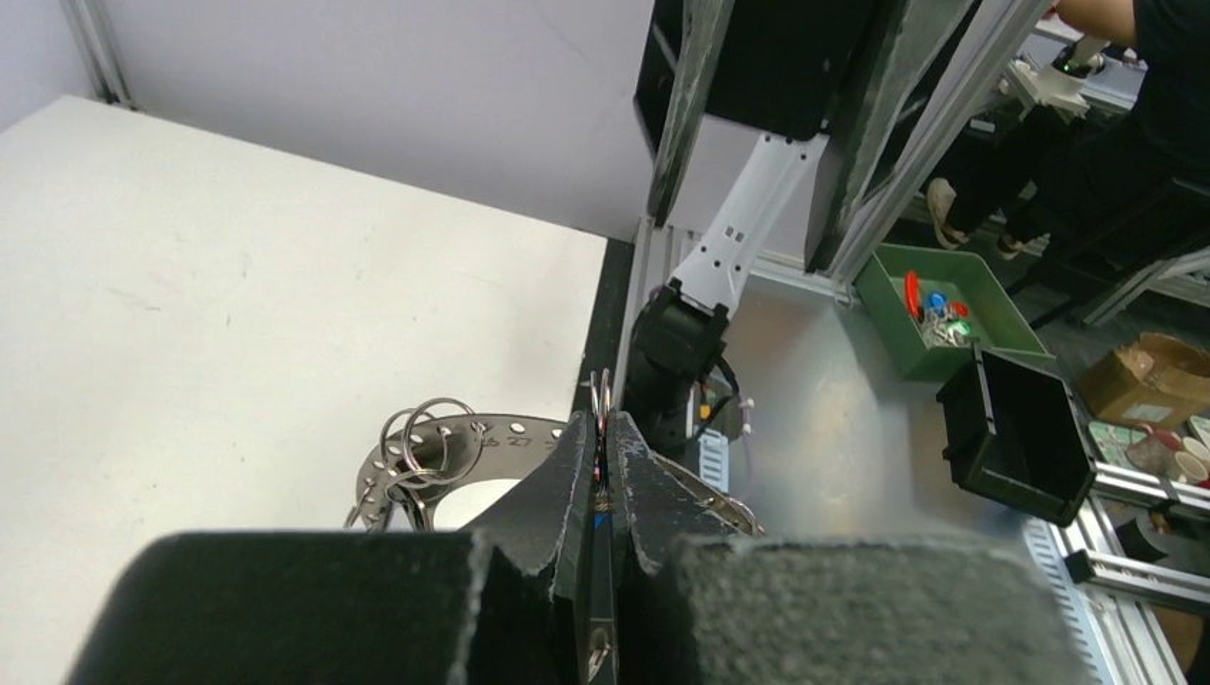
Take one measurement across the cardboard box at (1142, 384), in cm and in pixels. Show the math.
True size ≈ 32.4 cm
Endpoints: (1142, 336), (1142, 423)
Size in pixels = 423 - 336 = 87 px
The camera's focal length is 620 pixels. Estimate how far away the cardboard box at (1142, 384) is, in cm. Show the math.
Distance from the camera = focal length × true size / size in pixels = 620 × 32.4 / 87 = 230.9 cm
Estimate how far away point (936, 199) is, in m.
2.476
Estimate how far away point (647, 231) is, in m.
0.839
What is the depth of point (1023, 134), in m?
2.005
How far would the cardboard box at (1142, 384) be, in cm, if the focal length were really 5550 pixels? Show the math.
Distance from the camera = focal length × true size / size in pixels = 5550 × 32.4 / 87 = 2066.9 cm
